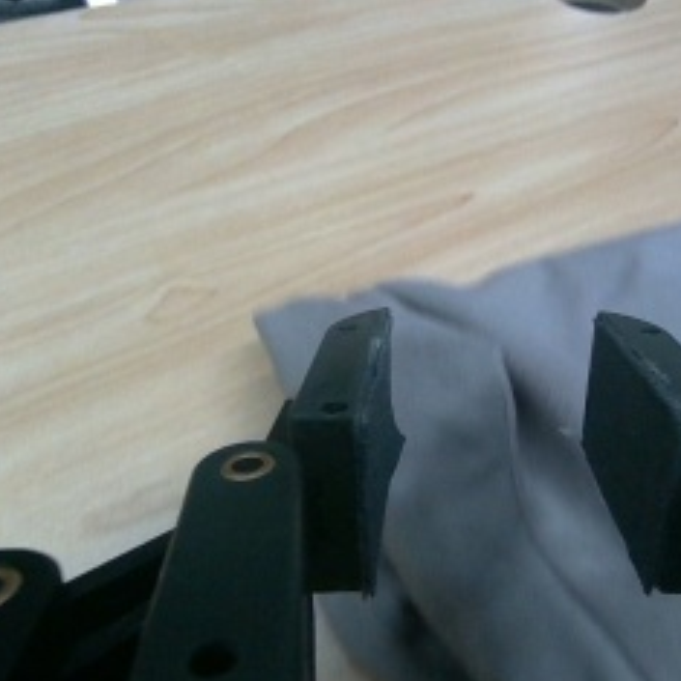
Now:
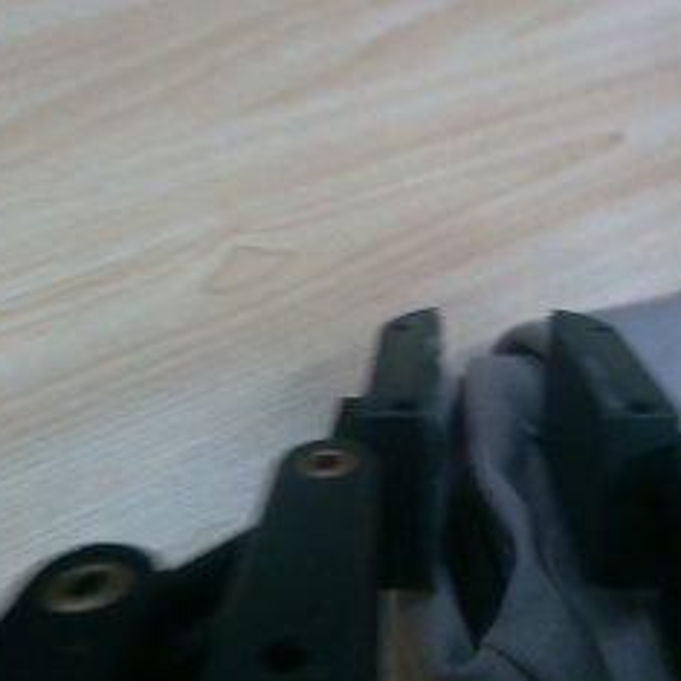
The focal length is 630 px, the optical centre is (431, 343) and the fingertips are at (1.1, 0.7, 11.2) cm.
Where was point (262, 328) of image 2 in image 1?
[192, 346]
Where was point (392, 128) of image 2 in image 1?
[295, 198]
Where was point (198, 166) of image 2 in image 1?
[141, 232]
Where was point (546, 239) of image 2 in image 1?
[412, 270]
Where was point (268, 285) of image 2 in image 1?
[196, 314]
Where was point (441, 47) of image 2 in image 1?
[334, 139]
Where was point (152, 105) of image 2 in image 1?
[105, 190]
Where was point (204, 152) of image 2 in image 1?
[146, 222]
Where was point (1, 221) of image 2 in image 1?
out of view
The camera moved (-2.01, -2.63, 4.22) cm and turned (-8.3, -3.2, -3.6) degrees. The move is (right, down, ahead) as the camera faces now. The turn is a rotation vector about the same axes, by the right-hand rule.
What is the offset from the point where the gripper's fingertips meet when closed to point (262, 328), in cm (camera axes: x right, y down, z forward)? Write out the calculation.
Same point in image 1: (192, 346)
Lens distortion: small
With the camera's turn undone = (192, 346) rotated by (8.3, 3.2, 3.6) degrees = (232, 241)
Disparity in y = 241 - 328 = -87 px
Pixels from centre = 241 - 343 = -102 px
Depth = (focal length * move down - pixels from centre * move ahead) / disparity = (630 * (-2.63) - (-102) * 4.22) / (-87) = (-1656.9 - (-430.44)) / (-87) = -1226.46 / (-87) = 14.1 cm
Right of the camera = (x - centre x) * depth / focal length = (262 - 431) * 14.1 / 630 = -3.8 cm
Down from the camera = (y - centre y) * depth / focal length = (328 - 343) * 14.1 / 630 = -0.3 cm
Offset = (right, down, depth) - fingertips = (-3.8, -0.3, 14.1) - (1.1, 0.7, 11.2) = (-4.9, -1.0, 2.9) cm
Between the fingers? no
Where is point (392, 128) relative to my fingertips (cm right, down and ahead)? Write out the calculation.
Same point in image 1: (295, 198)
Lens distortion: small
With the camera's turn undone = (295, 198) rotated by (8.3, 3.2, 3.6) degrees = (339, 92)
Disparity in x = 339 - 392 = -53 px
Pixels from centre = 339 - 431 = -92 px
Depth = (focal length * move right - pixels from centre * move ahead) / disparity = (630 * (-2.01) - (-92) * 4.22) / (-53) = (-1266.3 - (-388.24)) / (-53) = -878.06 / (-53) = 16.6 cm
Right of the camera = (x - centre x) * depth / focal length = (392 - 431) * 16.6 / 630 = -1.0 cm
Down from the camera = (y - centre y) * depth / focal length = (128 - 343) * 16.6 / 630 = -5.7 cm
Offset = (right, down, depth) - fingertips = (-1.0, -5.7, 16.6) - (1.1, 0.7, 11.2) = (-2.1, -6.4, 5.4) cm
Between the fingers? no
